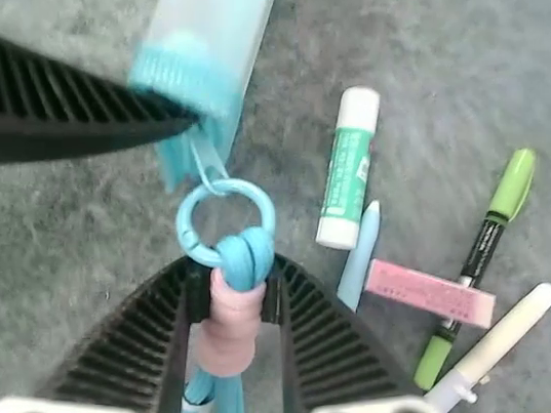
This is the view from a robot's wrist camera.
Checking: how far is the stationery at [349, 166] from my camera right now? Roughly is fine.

227 millimetres

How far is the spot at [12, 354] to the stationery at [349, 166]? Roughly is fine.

175 millimetres

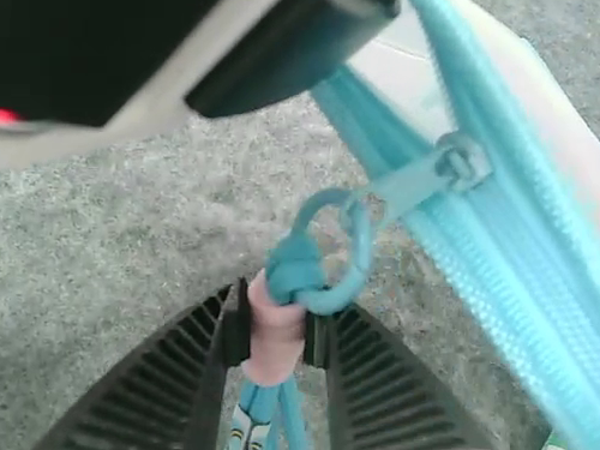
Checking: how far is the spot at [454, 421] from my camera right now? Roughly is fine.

88 millimetres

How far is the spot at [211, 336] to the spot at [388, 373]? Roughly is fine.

38 millimetres

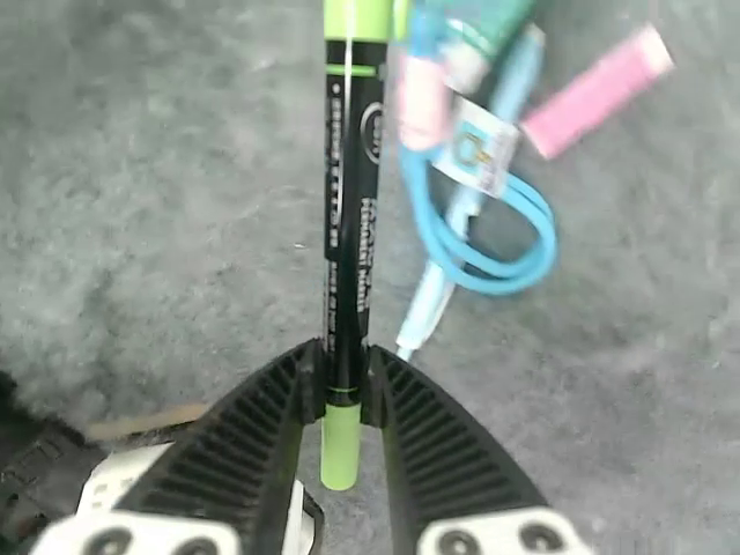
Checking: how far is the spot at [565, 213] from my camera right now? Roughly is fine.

222 millimetres

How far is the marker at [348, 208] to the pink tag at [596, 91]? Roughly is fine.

134 millimetres

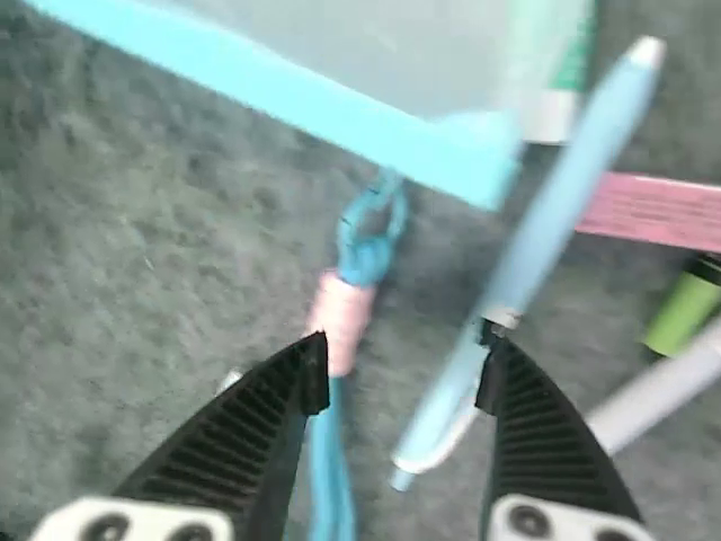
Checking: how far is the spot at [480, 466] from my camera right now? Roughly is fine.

172 millimetres

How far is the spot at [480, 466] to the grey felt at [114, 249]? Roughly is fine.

134 millimetres

